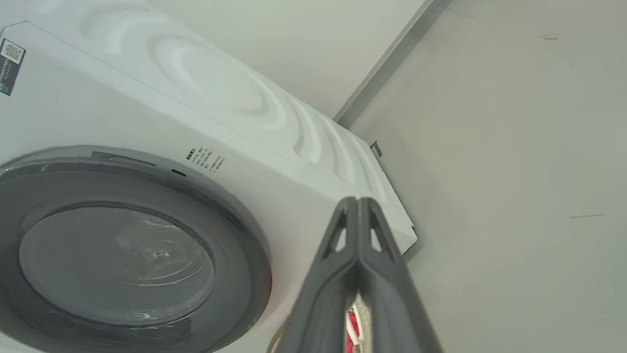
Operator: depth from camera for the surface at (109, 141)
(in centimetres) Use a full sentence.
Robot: The distance from the camera to the surface at (109, 141) is 47.3 centimetres.
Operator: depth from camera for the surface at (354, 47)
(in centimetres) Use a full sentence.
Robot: The distance from the camera to the surface at (354, 47) is 105.5 centimetres.
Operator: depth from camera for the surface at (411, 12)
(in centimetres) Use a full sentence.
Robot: The distance from the camera to the surface at (411, 12) is 99.9 centimetres.
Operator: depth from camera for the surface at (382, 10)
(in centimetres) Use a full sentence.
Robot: The distance from the camera to the surface at (382, 10) is 100.4 centimetres.
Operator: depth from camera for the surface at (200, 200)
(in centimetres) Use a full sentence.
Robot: The distance from the camera to the surface at (200, 200) is 49.1 centimetres.
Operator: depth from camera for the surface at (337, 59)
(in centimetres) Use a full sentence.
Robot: The distance from the camera to the surface at (337, 59) is 106.7 centimetres.
